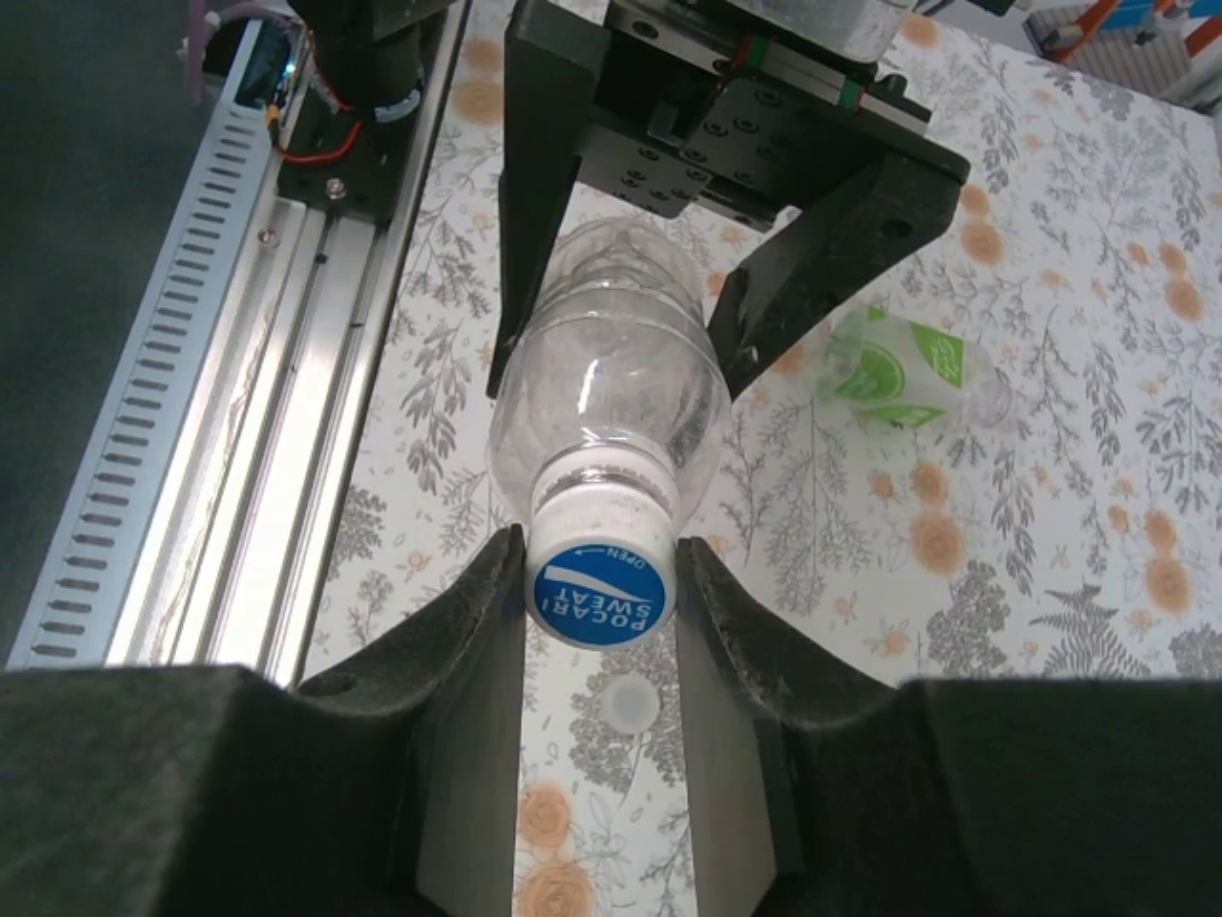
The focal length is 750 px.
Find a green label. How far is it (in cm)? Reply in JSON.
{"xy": [875, 381], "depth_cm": 47.3}
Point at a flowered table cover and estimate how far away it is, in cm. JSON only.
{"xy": [1045, 549], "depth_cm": 52.8}
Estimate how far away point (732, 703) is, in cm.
3.4
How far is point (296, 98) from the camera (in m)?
0.484
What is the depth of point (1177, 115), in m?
0.722
